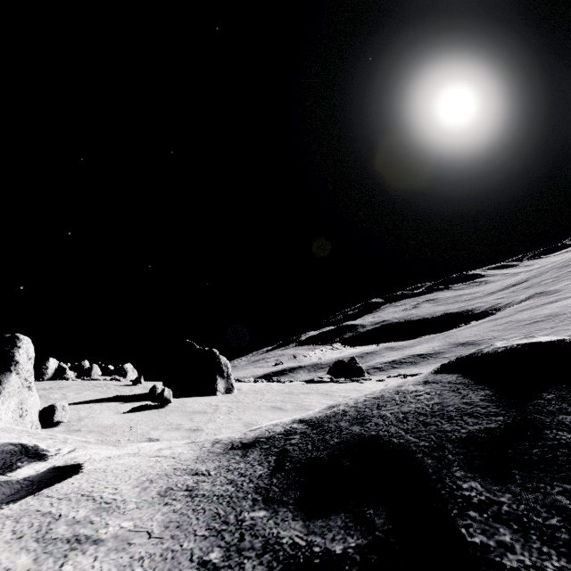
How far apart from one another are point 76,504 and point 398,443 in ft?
9.80

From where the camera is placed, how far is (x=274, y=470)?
9.50 ft

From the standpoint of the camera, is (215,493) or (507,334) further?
(507,334)

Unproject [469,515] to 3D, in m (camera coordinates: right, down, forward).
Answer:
(1.19, 1.49, 1.85)

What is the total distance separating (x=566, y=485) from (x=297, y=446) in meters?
2.21

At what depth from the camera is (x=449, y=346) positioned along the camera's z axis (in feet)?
202

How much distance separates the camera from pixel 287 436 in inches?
137

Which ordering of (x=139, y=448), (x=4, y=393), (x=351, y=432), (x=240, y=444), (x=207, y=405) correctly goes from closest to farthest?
(x=351, y=432)
(x=240, y=444)
(x=139, y=448)
(x=4, y=393)
(x=207, y=405)

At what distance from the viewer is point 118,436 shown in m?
6.66

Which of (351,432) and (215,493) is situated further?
(351,432)

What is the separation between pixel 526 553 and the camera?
5.13 ft

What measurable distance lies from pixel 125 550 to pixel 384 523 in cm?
191

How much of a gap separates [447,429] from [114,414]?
31.5ft

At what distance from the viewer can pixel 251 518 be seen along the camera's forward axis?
235cm

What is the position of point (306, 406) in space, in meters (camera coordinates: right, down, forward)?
(0.72, 4.13, 9.76)

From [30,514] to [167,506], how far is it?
109 cm

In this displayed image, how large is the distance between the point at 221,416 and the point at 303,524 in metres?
6.95

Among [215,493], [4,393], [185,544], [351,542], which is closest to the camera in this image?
[351,542]

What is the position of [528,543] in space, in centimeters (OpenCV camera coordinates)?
(137, 145, 161)

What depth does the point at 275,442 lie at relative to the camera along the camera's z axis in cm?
343

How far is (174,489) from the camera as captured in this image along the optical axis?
9.46 ft

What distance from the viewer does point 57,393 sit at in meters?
13.2
